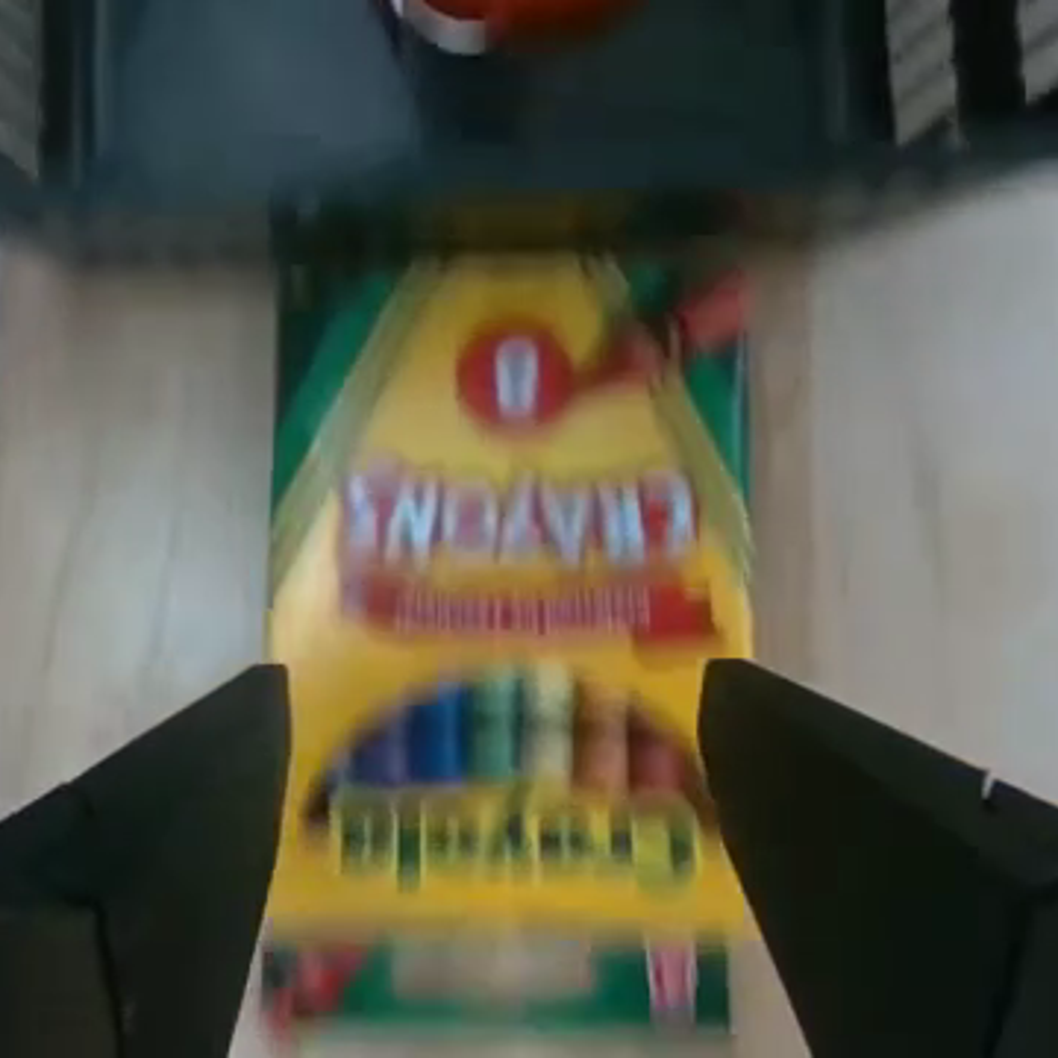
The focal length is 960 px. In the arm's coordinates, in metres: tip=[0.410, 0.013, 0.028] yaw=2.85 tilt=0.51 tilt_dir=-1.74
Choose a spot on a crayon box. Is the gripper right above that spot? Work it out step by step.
Crayon box: at (506, 589)
Going straight down, the gripper lands at: (505, 700)
Error right in the picture ≈ 0.000 m
Error up in the picture ≈ 0.016 m
Picture right, in the arm's axes = (cos(yaw), sin(yaw)) = (cos(2.85), sin(2.85)) = (-0.958, 0.287)
Picture up, in the arm's axes = (-sin(yaw), cos(yaw)) = (-0.287, -0.958)
Move = error right × picture right + error up × picture up = 0.000 × (-0.958, 0.287) + 0.016 × (-0.287, -0.958) = (-0.005, -0.015) m
Goal = tip + move = (0.410, 0.013) + (-0.005, -0.015) = (0.405, -0.002) m
Length of the move = √((-0.005)² + (-0.015)²) = 0.016 m
Lined up (within 0.02 m)? 0.016 < 0.02, so yes
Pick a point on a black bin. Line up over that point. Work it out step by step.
Black bin: at (213, 119)
Going straight down, the gripper lands at: (505, 700)
Error right in the picture ≈ -0.046 m
Error up in the picture ≈ 0.095 m
Picture right, in the arm's axes = (cos(yaw), sin(yaw)) = (cos(2.85), sin(2.85)) = (-0.958, 0.287)
Picture up, in the arm's axes = (-sin(yaw), cos(yaw)) = (-0.287, -0.958)
Move = error right × picture right + error up × picture up = -0.046 × (-0.958, 0.287) + 0.095 × (-0.287, -0.958) = (0.017, -0.104) m
Goal = tip + move = (0.410, 0.013) + (0.017, -0.104) = (0.427, -0.091) m
Length of the move = √(0.017² + (-0.104)²) = 0.105 m
Lined up already (within 0.02 m)? 0.105 ≥ 0.02, so no
